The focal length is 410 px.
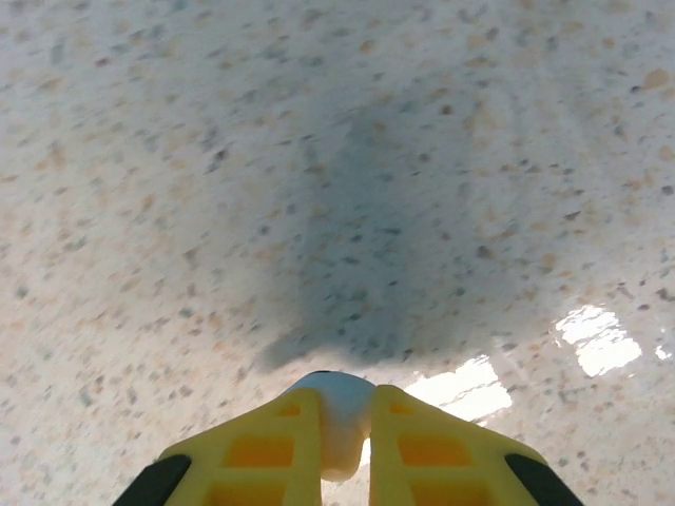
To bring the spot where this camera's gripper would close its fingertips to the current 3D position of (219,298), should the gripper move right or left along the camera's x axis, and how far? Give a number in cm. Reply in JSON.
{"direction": "left", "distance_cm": 3.3}

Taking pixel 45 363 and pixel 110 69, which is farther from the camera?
pixel 45 363

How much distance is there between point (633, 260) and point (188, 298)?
107 millimetres

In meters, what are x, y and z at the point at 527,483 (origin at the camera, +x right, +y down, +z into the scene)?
(0.026, 0.031, 0.056)

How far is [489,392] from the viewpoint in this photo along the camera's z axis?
0.339 feet

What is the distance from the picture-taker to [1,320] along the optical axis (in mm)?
121

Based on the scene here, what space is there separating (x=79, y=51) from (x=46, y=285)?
6.3 cm

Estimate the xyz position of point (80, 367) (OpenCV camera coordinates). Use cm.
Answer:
(-7.7, 3.3, 12.2)

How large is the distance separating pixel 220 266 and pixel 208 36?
0.175ft

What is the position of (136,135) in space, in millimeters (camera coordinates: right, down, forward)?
(-49, -30, 99)

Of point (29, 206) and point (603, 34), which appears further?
point (29, 206)

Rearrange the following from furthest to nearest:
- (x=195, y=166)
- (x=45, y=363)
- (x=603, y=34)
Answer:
1. (x=45, y=363)
2. (x=195, y=166)
3. (x=603, y=34)

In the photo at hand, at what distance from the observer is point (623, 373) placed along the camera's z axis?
9.6cm

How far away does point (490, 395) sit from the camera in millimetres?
103

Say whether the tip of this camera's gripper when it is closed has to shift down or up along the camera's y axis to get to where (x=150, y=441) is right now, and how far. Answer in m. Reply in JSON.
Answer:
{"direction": "down", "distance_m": 0.022}

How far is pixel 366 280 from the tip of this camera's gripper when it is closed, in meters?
0.030

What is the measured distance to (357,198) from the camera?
0.313ft

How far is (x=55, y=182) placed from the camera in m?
0.106

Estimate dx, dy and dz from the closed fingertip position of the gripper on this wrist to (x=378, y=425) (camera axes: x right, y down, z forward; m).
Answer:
(0.006, -0.005, -0.020)

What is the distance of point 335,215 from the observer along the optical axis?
9.7 centimetres

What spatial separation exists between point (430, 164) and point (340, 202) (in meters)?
0.022

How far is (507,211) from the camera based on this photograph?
3.57 inches

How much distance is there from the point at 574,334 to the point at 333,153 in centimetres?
7.0

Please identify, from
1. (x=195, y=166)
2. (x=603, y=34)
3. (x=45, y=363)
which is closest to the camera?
(x=603, y=34)

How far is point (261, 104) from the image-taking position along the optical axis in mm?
93
